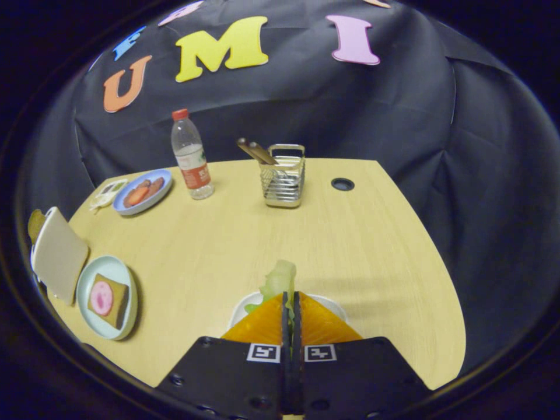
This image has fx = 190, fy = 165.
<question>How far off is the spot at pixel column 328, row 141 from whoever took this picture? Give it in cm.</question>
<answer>64.4 cm</answer>
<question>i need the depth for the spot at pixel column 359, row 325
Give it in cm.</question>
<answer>16.9 cm</answer>
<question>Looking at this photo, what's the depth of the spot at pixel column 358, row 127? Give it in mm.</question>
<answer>593 mm</answer>
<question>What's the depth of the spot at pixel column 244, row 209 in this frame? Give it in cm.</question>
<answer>38.1 cm</answer>
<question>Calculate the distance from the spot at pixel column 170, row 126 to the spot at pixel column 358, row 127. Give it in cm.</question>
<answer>74.2 cm</answer>
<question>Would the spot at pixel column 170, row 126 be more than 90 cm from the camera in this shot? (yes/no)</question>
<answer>No</answer>
